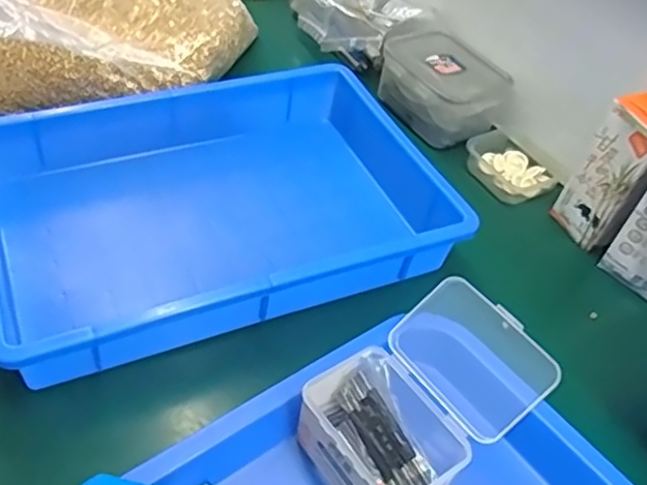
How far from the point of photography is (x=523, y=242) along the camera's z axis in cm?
63.5

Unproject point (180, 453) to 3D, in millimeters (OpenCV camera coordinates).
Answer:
(-87, 127, 379)

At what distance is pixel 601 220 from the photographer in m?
0.576

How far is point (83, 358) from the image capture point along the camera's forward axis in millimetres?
409

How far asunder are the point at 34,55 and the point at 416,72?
14.53 inches

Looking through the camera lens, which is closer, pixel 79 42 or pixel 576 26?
pixel 79 42

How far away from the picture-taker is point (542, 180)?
629 mm

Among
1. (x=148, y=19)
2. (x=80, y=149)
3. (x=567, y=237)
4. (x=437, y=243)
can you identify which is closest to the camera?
(x=437, y=243)

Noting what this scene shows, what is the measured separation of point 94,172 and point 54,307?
0.153 meters

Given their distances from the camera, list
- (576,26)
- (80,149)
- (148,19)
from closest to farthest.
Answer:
(80,149), (148,19), (576,26)

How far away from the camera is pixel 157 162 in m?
0.587

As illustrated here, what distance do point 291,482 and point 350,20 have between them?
494 millimetres

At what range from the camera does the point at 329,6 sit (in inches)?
27.86

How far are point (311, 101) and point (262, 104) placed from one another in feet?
0.187

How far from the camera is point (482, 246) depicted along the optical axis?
65.0 cm

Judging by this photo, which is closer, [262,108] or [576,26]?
[262,108]

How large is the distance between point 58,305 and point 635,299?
0.481 metres

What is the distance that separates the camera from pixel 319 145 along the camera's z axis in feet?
2.172

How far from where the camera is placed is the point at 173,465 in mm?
374

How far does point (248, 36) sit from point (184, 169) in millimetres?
211

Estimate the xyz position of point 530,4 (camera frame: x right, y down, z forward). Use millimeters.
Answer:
(255, -296, 813)

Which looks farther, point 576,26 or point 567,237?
point 576,26

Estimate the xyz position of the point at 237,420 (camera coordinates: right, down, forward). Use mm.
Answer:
(-55, 113, 402)
